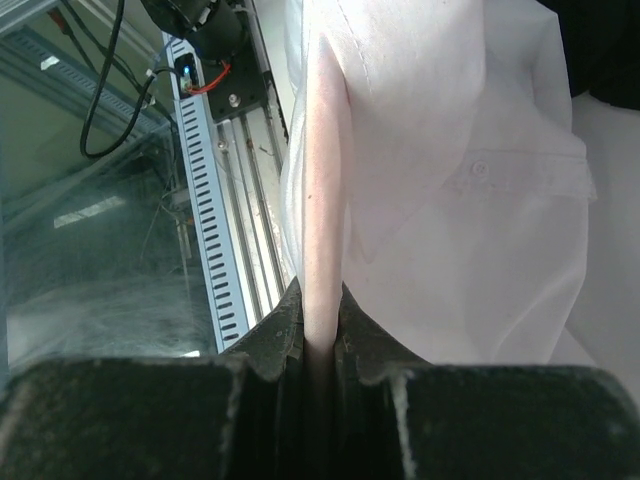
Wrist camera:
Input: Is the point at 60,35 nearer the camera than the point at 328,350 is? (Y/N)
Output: N
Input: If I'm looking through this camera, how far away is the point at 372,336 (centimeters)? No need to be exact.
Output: 9 centimetres
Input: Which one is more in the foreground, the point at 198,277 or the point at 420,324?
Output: the point at 420,324
